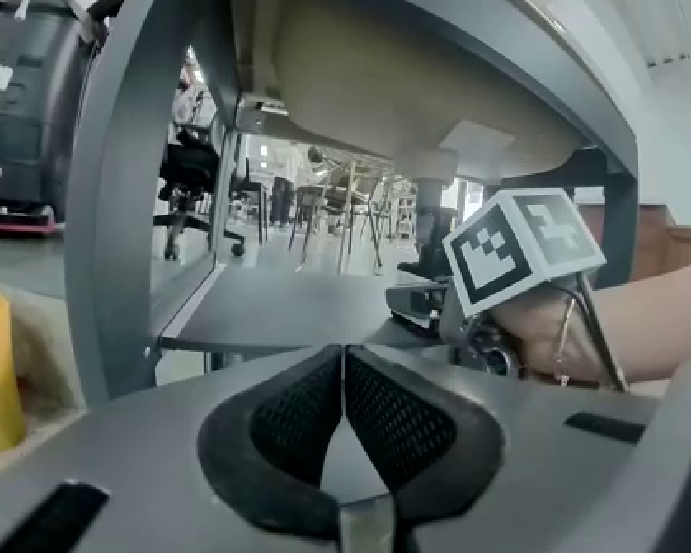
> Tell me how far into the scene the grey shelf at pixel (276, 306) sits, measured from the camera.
0.299 m
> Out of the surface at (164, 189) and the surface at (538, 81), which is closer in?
the surface at (538, 81)
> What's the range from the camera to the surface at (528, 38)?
0.122 m
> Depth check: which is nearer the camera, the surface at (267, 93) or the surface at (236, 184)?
the surface at (267, 93)
